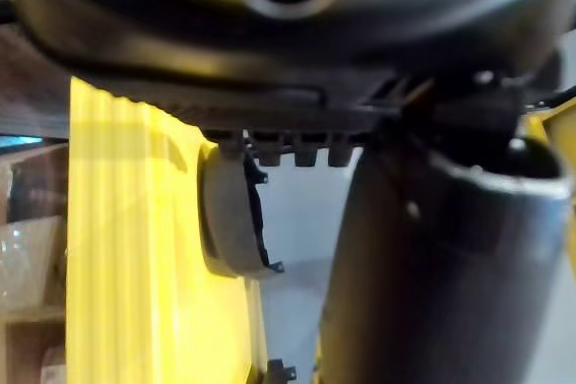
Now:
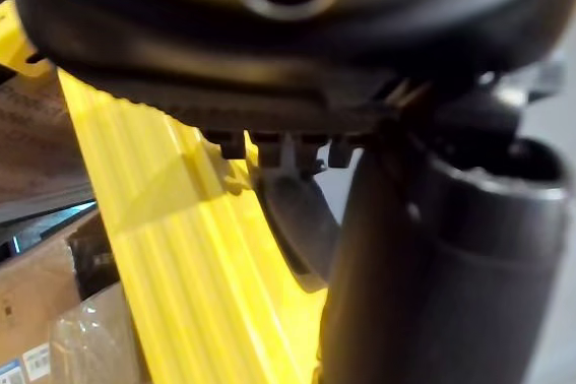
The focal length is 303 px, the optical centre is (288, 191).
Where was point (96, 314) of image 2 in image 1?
[20, 237]
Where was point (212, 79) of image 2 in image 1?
on the gripper
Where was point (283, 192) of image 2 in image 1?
[219, 186]
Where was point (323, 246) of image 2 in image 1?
[234, 234]
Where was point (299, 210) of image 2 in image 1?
[225, 203]
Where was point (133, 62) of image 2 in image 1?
on the gripper
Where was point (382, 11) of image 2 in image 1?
on the gripper
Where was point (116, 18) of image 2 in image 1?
on the gripper
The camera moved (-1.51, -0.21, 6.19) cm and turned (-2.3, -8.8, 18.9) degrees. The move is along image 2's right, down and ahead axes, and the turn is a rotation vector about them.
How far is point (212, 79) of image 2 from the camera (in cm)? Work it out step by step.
Match in image 1: it moves with the camera, so can't triangulate
Depth ≈ 5.1 cm
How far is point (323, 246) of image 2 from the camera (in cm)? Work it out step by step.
Match in image 1: (234, 234)
Lens distortion: small
Corrected for the turn = (234, 234) rotated by (2.3, 8.8, -18.9) degrees = (295, 229)
Parallax in x = 295 - 323 = -28 px
Pixels from centre = 295 - 288 = 7 px
Depth = (focal length × move right - pixels from centre × move ahead) / parallax = (303 × (-1.51) - 7 × 6.19) / (-28) = (-457.53 - 43.33) / (-28) = -500.86 / (-28) = 17.9 cm
